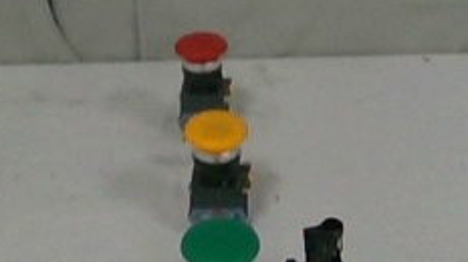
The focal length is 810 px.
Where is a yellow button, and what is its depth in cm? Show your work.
Location: (214, 134)
Endpoints: (184, 133), (247, 133)
Size in pixels = 247 - 184 = 63 px
Real size ~ 3.7 cm
Depth = focal length * real size / size in pixels = 810 * 3.7 / 63 = 47.6 cm
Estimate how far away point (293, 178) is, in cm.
56.0
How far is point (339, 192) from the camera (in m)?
0.543
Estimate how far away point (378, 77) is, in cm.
67.5
